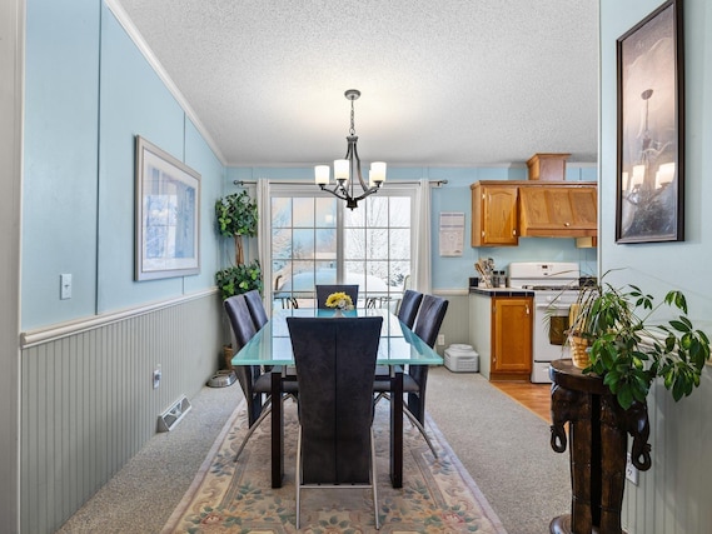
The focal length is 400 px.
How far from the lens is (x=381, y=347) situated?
7.17 ft

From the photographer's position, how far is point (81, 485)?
6.11 ft

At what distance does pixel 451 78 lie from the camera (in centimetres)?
299

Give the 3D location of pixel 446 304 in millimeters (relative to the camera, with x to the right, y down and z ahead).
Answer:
(552, 232, 2483)

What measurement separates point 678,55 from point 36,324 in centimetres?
258

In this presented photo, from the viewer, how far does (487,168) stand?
4.96m

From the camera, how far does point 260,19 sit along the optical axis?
2.29 metres

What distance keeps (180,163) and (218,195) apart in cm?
139

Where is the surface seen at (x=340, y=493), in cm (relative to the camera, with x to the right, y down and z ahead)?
(-8, 117, 205)

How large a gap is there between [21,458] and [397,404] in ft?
5.38

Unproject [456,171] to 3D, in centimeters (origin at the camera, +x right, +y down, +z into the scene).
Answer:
(122, -117, 494)

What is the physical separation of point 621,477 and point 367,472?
1030 mm

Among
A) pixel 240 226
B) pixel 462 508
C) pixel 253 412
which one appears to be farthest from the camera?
pixel 240 226

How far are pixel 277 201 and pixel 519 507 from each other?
12.9ft

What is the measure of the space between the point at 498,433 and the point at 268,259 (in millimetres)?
3051

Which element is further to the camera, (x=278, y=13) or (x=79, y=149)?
(x=278, y=13)

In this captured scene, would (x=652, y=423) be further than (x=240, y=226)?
No

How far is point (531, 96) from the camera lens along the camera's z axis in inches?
131

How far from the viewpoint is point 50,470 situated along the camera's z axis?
1646 mm

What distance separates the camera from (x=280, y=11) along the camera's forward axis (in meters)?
2.23

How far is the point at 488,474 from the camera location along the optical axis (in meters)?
2.29

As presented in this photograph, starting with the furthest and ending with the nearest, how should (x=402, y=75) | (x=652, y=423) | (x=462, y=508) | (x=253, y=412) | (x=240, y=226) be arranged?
(x=240, y=226), (x=402, y=75), (x=253, y=412), (x=462, y=508), (x=652, y=423)

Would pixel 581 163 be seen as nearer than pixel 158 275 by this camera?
No
